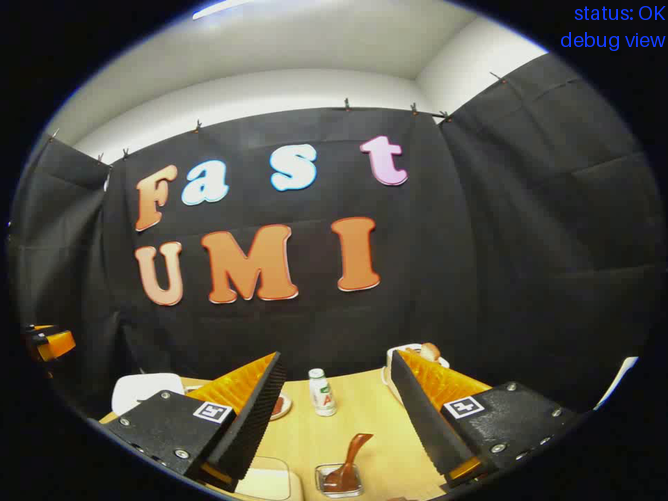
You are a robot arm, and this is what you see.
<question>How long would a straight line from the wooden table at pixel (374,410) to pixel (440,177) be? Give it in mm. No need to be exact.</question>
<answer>About 1122 mm.</answer>
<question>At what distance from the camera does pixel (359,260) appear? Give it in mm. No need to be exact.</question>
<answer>About 881 mm.</answer>
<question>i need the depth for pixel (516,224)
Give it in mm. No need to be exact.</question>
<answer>About 686 mm.</answer>
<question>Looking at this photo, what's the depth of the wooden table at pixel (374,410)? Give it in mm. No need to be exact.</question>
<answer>About 478 mm.</answer>
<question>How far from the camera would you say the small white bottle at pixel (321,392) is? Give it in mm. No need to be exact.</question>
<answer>About 479 mm.</answer>
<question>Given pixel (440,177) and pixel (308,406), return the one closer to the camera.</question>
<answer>Pixel (308,406).</answer>
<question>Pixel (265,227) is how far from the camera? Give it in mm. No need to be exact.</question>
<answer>About 842 mm.</answer>
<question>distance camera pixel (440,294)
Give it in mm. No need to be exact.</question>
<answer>About 906 mm.</answer>
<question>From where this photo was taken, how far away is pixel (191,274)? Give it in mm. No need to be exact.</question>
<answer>About 797 mm.</answer>
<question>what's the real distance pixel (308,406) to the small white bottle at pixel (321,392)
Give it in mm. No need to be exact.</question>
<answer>About 158 mm.</answer>
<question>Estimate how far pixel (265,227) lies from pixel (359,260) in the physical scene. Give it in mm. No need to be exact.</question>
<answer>About 399 mm.</answer>
